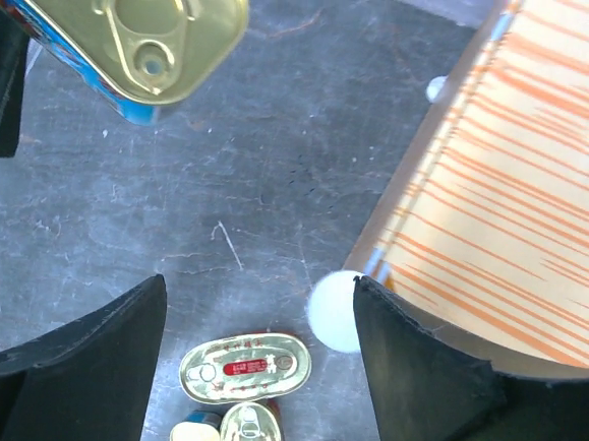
- Given the gripper's current pointing direction, how far ahead of the fingertips is the half-hidden rectangular tin at pixel (x=194, y=437)? Roughly is fine. Don't use digits.
- Three centimetres.
- Determine the left-right offset of the half-hidden rectangular tin at pixel (x=194, y=437) from the fingertips. Roughly is fine. Don't use digits.
- Left by seven centimetres.
